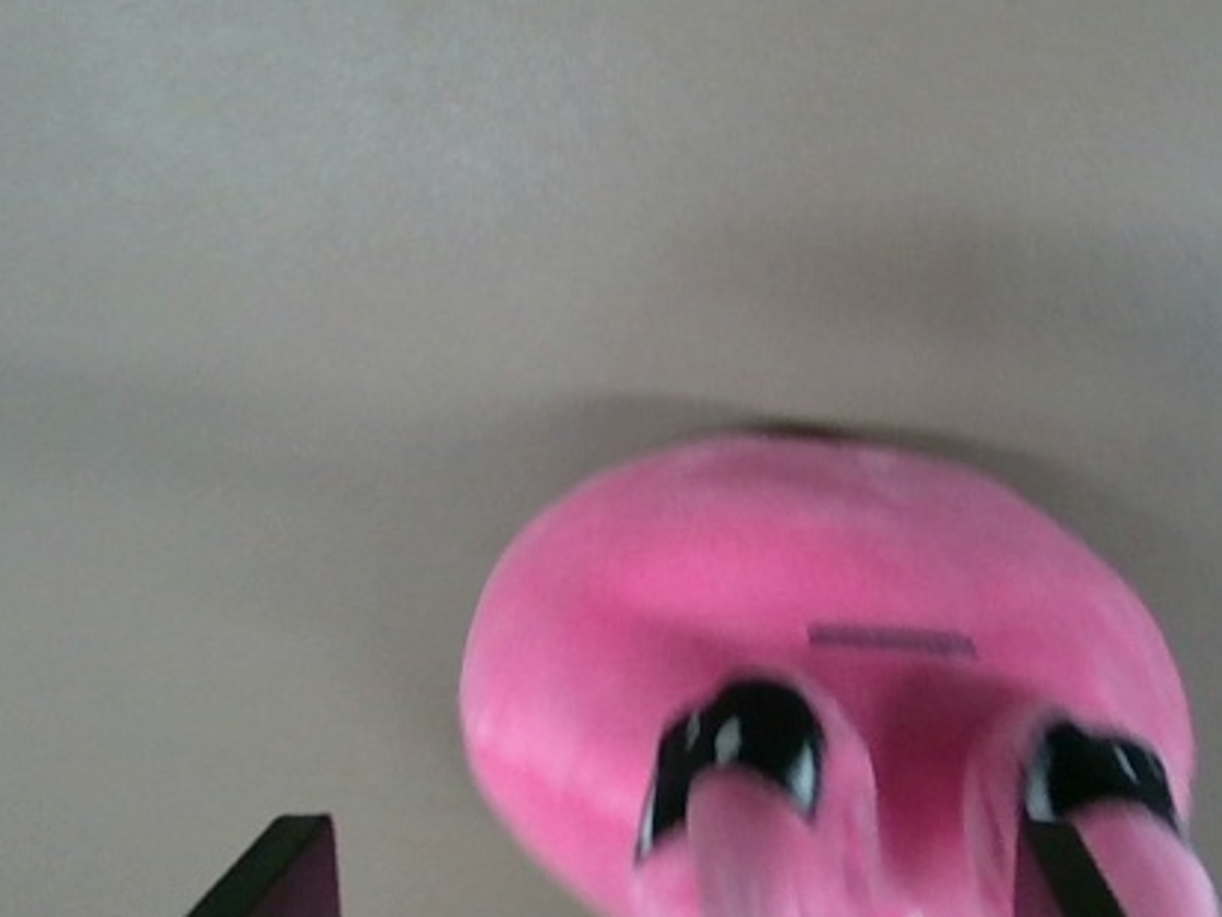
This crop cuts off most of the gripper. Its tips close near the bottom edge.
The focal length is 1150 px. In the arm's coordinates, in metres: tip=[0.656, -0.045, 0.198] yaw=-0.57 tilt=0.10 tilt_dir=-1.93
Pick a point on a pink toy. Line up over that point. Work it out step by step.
Pink toy: at (829, 737)
Going straight down, the gripper lands at: (685, 753)
Gap right in the image ≈ 0.026 m
Gap up in the image ≈ 0.001 m
Image right, in the arm's axes = (cos(yaw), sin(yaw)) = (cos(-0.57), sin(-0.57)) = (0.842, -0.540)
Image up, in the arm's axes = (-sin(yaw), cos(yaw)) = (0.540, 0.842)
Move = gap right · image right + gap up · image up = 0.026 · (0.842, -0.540) + 0.001 · (0.540, 0.842) = (0.022, -0.013) m
New position = tip + move = (0.656, -0.045) + (0.022, -0.013) = (0.678, -0.058) m
Distance to move = √(0.022² + (-0.013)²) = 0.026 m
Lined up before the move (within 0.02 m)? 0.026 ≥ 0.02, so no
